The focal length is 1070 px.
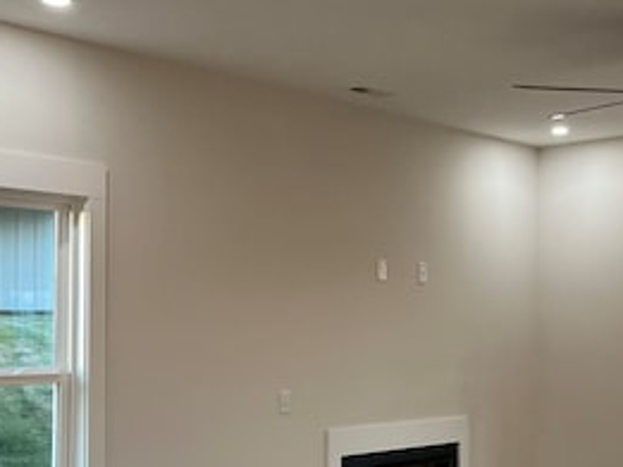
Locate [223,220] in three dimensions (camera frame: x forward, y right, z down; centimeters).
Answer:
(527, -42, -6)

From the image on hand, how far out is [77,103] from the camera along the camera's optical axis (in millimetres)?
4752

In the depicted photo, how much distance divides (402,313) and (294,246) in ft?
3.03

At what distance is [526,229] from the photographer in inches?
277

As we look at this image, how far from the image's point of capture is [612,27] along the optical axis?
4377mm

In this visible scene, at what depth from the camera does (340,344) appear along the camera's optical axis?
19.0 ft

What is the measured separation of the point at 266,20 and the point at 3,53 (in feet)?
3.53

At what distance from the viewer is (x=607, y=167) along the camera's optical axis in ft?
22.3

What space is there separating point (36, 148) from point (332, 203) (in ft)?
5.75

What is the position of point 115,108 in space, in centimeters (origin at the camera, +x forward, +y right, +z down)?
(489, -85, -54)

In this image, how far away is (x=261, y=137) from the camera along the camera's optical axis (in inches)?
216

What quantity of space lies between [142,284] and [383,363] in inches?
66.6

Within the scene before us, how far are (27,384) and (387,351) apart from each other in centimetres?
218

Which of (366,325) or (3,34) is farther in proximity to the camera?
(366,325)

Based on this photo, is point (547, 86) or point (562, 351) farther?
point (562, 351)

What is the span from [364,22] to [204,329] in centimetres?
166

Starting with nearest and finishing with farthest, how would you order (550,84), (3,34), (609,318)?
(3,34) < (550,84) < (609,318)

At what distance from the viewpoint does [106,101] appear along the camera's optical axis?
4851mm

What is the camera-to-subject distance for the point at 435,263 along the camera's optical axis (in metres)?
6.39

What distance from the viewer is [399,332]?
242 inches

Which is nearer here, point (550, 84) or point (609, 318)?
point (550, 84)

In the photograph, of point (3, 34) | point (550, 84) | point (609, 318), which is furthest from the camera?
point (609, 318)

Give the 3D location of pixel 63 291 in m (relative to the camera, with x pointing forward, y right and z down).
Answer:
(4.74, -1.07, 0.26)
